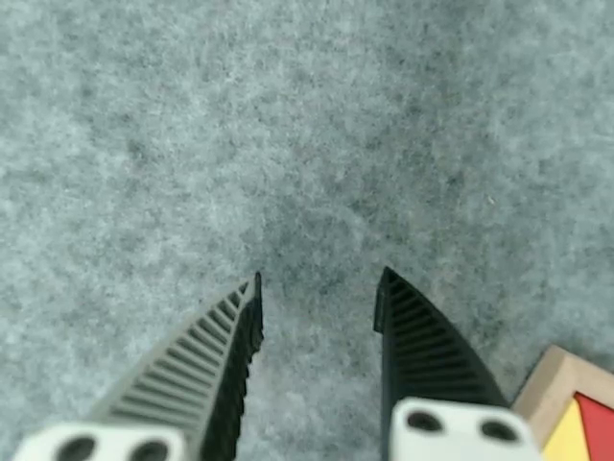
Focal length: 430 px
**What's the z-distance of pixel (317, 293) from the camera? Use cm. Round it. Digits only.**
14

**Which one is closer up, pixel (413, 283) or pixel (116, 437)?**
pixel (116, 437)

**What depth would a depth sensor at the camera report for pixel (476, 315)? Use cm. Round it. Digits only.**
15

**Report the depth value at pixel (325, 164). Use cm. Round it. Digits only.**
13

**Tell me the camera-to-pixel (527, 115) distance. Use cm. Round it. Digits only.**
14

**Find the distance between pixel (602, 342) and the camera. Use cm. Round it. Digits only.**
15

